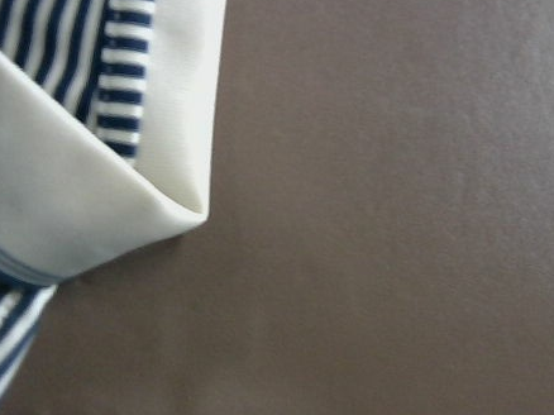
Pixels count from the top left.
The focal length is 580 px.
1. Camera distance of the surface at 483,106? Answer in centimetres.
The surface at 483,106 sits about 20 centimetres away.
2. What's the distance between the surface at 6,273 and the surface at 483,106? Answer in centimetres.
~16 centimetres
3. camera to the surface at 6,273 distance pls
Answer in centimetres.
About 14 centimetres.
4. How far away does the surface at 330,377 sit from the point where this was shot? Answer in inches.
Around 7 inches.
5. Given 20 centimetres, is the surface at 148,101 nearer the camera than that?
Yes.
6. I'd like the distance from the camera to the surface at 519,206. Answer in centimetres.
It's about 21 centimetres away.
